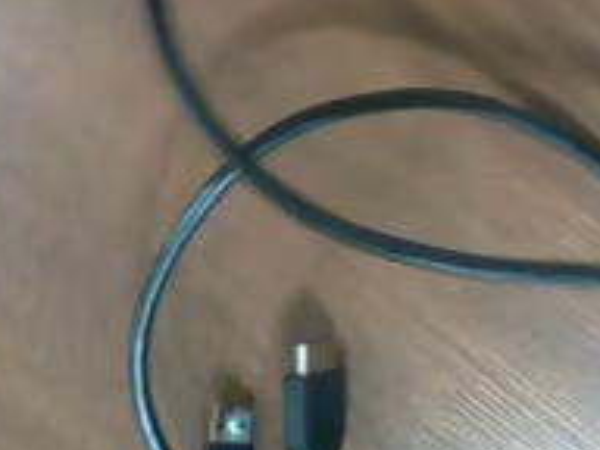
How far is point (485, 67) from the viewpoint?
11.07 inches

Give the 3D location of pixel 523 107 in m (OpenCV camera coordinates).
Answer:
(0.063, -0.032, 0.281)

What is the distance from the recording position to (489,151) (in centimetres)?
28.6

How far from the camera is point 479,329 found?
0.296 m

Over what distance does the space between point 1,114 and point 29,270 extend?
48 mm

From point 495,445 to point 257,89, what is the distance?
0.127 metres

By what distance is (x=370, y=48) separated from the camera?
0.289 metres

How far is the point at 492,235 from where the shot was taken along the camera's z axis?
0.290 m

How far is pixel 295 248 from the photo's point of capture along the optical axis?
30.6 centimetres

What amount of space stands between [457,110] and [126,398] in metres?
0.139

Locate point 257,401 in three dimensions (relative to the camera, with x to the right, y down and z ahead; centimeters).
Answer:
(-1.2, 5.5, 31.9)

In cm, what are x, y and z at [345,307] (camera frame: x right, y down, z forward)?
(1.4, 2.5, 30.5)

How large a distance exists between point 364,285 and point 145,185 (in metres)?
0.071

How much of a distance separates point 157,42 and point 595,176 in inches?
5.12

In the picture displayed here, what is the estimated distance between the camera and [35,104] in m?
0.317

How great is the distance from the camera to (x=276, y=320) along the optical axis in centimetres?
31.2

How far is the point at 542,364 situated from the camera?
29.3cm

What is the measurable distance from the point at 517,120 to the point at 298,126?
63mm
